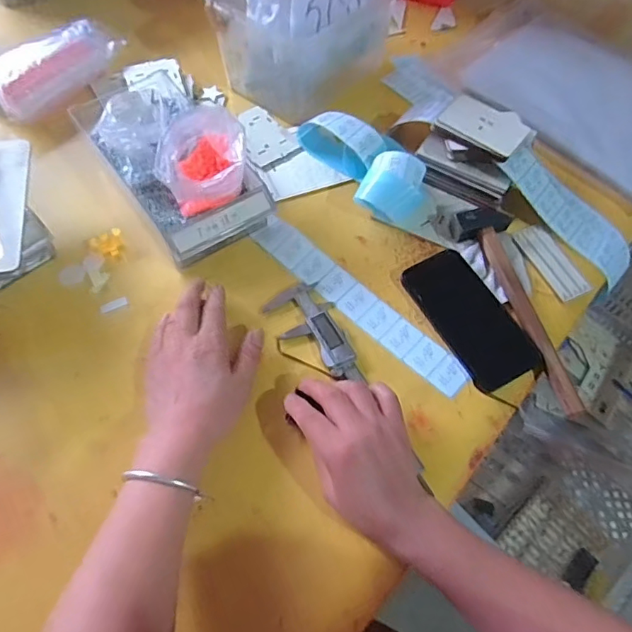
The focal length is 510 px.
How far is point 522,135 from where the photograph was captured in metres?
0.595

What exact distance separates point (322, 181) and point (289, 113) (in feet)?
0.402

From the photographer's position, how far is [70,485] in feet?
1.479

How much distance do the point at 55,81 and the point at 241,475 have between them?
0.574 metres

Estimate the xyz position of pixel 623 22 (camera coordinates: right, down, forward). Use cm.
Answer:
(54.5, -51.6, 90.5)

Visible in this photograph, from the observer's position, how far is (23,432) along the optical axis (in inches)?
18.63

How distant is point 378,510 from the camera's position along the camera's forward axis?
39.8 cm

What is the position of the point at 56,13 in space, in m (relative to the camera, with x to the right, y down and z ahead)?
(-0.402, -0.469, 0.843)

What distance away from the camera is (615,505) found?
847mm

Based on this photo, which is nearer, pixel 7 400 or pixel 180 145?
pixel 7 400

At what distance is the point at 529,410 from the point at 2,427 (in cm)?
76.0

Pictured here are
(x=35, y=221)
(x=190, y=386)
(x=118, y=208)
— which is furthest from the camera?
(x=118, y=208)

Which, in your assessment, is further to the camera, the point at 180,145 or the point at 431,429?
the point at 180,145

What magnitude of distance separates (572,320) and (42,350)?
569mm

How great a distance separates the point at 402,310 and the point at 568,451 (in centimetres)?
51.2

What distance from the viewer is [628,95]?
702 mm

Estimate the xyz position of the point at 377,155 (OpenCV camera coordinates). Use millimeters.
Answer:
(75, -190, 616)

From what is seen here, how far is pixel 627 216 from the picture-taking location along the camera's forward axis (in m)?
0.645

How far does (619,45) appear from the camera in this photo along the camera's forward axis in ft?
2.899

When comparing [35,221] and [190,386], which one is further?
[35,221]

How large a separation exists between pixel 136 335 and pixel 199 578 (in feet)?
0.807

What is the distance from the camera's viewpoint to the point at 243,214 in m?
0.549

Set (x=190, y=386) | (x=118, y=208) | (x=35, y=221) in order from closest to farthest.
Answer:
1. (x=190, y=386)
2. (x=35, y=221)
3. (x=118, y=208)
